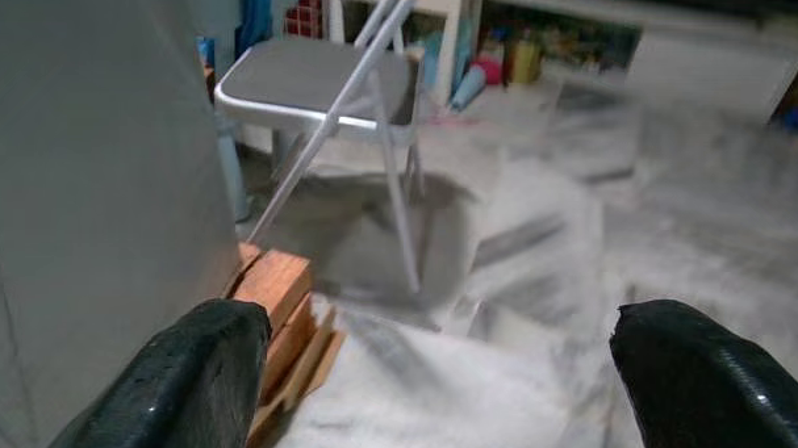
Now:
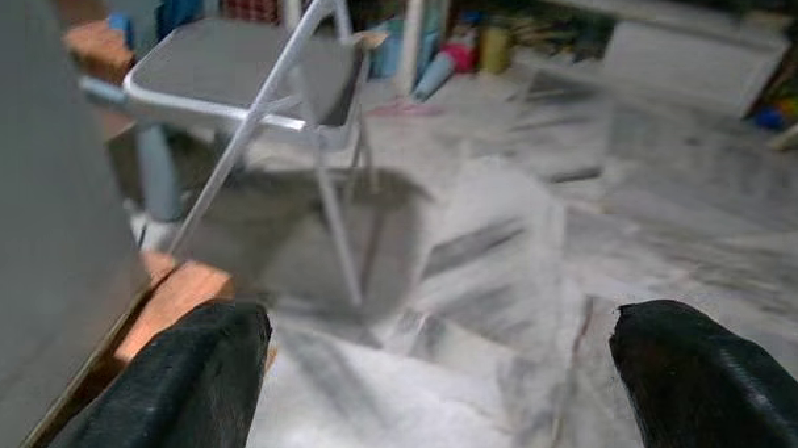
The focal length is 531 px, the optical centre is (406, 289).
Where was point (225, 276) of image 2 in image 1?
[304, 262]
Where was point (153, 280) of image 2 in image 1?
[243, 264]
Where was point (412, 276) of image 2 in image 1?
[462, 267]
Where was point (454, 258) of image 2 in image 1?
[501, 251]
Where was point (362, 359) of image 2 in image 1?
[423, 341]
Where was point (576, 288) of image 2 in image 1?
[618, 277]
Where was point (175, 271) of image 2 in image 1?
[260, 257]
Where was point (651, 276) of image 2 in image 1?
[689, 266]
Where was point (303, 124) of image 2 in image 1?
[374, 124]
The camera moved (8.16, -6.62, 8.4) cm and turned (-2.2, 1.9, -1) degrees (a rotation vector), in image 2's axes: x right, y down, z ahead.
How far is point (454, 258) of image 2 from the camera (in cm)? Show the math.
In image 1: (501, 251)
Lens distortion: small
Corrected for the turn = (501, 251) rotated by (2.2, -1.9, 1) degrees = (484, 232)
Parallax in x = 484 - 454 = 30 px
Pixels from centre = 484 - 406 = 78 px
Depth = (focal length × move right - pixels from centre × move ahead) / parallax = (531 × 8.16 - 78 × 8.4) / 30 = (4332.96 - 655.2) / 30 = 3677.76 / 30 = 122.6 cm
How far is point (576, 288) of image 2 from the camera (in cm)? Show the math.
In image 1: (618, 277)
Lens distortion: small
Corrected for the turn = (618, 277) rotated by (2.2, -1.9, 1) degrees = (598, 260)
Parallax in y = 260 - 288 = -28 px
Pixels from centre = 260 - 289 = -29 px
Depth = (focal length × move down - pixels from centre × move ahead) / parallax = (531 × (-6.62) - (-29) × 8.4) / (-28) = (-3515.22 - (-243.6)) / (-28) = -3271.62 / (-28) = 116.8 cm
